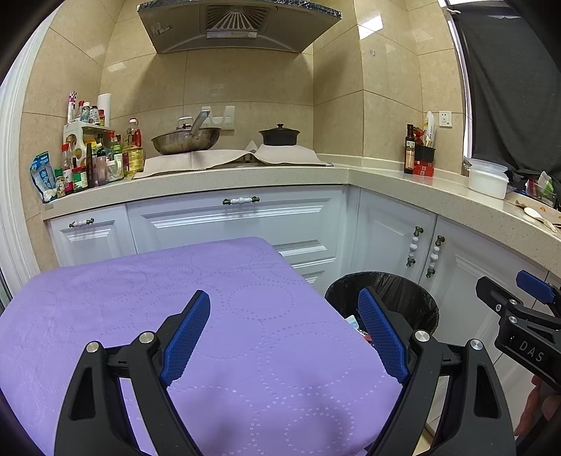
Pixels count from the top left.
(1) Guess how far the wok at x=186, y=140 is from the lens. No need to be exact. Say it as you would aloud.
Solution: twenty-eight inches
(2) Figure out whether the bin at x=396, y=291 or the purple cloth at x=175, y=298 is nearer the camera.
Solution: the purple cloth
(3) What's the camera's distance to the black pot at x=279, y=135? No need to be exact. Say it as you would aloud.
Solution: thirty-five inches
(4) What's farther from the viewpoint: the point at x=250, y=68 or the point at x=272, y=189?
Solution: the point at x=250, y=68
